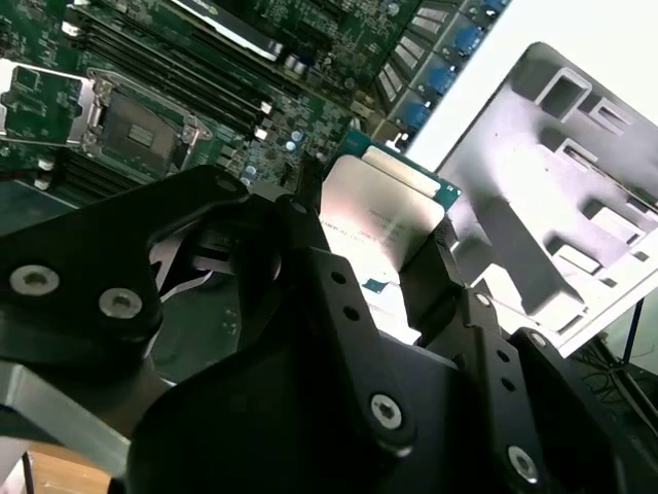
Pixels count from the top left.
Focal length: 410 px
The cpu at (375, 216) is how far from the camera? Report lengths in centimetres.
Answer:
Approximately 14.4 cm.
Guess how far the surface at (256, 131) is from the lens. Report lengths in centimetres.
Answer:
The camera is 31.1 cm from the surface at (256, 131).
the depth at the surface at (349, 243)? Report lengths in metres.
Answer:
The surface at (349, 243) sits about 0.147 m away.
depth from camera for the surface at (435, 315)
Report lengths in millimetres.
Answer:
Approximately 127 mm.
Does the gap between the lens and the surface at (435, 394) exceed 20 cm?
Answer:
no
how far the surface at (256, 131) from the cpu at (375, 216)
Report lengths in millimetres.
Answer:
Roughly 196 mm in a straight line.
